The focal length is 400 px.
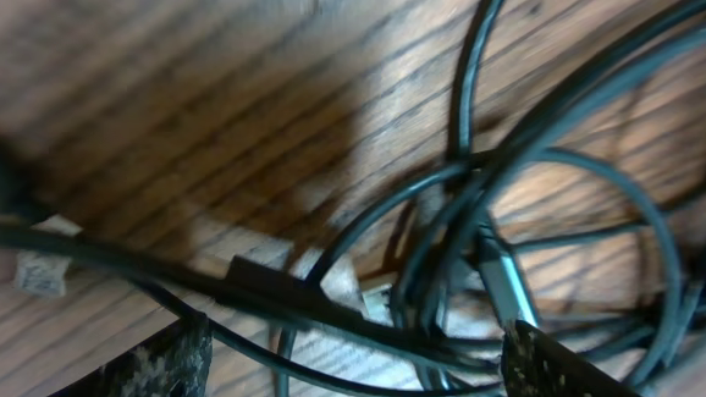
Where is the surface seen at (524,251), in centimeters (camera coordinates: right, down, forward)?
(5.4, 1.7, 12.3)

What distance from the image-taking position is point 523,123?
106 mm

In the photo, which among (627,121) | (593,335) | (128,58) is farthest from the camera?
(593,335)

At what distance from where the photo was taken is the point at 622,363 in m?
0.150

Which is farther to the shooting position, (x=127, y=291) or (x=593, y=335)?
(x=593, y=335)

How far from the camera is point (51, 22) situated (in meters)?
0.082

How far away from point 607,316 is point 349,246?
0.335 feet

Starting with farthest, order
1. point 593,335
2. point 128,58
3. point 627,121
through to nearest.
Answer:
point 593,335 → point 627,121 → point 128,58

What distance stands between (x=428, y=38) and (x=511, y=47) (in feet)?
0.075

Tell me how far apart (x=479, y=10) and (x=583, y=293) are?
0.100 meters

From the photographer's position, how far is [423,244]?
0.373 ft

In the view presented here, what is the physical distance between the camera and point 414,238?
11.4cm

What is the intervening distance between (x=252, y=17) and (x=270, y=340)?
0.284 ft

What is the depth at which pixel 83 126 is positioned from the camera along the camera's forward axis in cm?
8.9

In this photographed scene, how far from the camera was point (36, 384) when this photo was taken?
0.108 metres

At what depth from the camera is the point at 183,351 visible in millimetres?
82

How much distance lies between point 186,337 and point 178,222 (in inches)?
1.17

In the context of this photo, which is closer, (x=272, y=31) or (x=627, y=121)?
(x=272, y=31)

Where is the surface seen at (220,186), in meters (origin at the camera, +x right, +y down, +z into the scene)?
(-0.033, -0.003, 0.099)

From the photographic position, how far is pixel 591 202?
122 mm

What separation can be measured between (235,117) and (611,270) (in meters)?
0.130

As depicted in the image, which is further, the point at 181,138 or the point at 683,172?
the point at 683,172

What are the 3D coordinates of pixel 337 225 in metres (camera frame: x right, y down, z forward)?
(-0.004, 0.007, 0.109)
